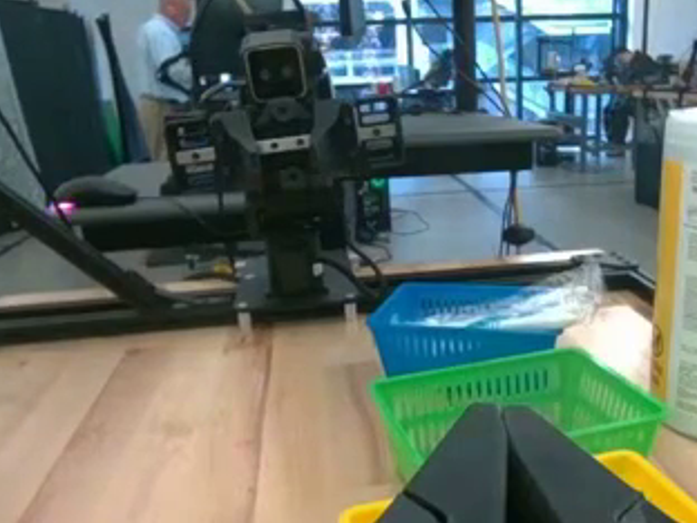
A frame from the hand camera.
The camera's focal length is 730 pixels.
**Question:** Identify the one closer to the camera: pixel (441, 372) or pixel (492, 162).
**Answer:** Of the two, pixel (441, 372) and pixel (492, 162), the one nearest the camera is pixel (441, 372).

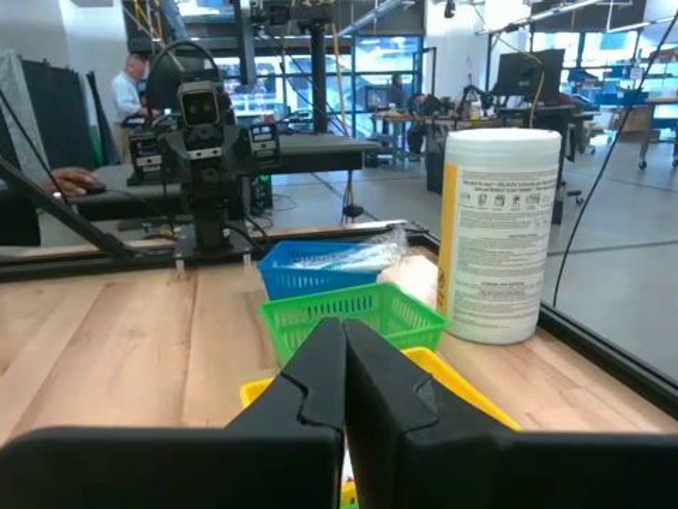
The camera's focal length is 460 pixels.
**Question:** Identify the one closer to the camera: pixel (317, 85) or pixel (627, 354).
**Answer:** Of the two, pixel (317, 85) and pixel (627, 354), the one nearest the camera is pixel (627, 354).

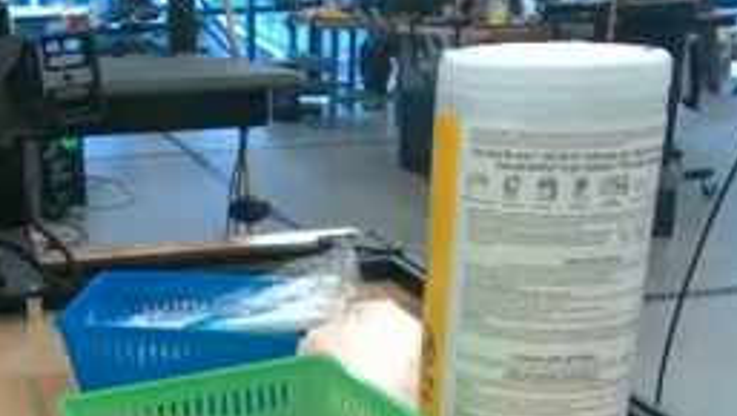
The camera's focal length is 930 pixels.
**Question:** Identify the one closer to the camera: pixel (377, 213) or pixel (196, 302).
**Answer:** Of the two, pixel (377, 213) and pixel (196, 302), the one nearest the camera is pixel (196, 302).

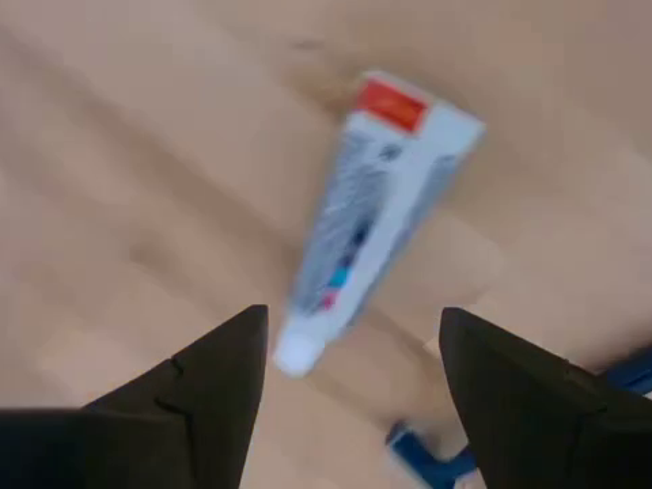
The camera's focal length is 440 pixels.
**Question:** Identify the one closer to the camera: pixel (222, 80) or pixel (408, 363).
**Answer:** Of the two, pixel (222, 80) and pixel (408, 363), the one nearest the camera is pixel (222, 80).

